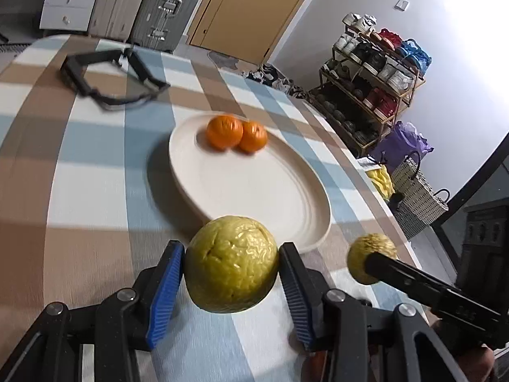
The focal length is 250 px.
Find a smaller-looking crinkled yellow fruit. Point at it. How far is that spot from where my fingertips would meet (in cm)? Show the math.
Where the fingertips would meet: pixel (230, 247), depth ≈ 13.1 cm
Smaller-looking crinkled yellow fruit: pixel (232, 256), depth ≈ 9.5 cm
Ahead = object depth - fingertip depth = 9.5 - 13.1 = -3.6 cm
Right of the fingertips ≈ 0.1 cm
Down from the fingertips ≈ -0.6 cm
Total distance = sqrt(ahead^2 + right^2 + down^2) = sqrt((-3.6)^2 + 0.1^2 + (-0.6)^2) = 3.7 cm
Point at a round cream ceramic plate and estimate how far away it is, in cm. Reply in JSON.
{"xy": [272, 186], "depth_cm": 29.5}
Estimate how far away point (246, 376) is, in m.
0.136
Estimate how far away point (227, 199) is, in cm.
24.6
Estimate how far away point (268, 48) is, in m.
2.358
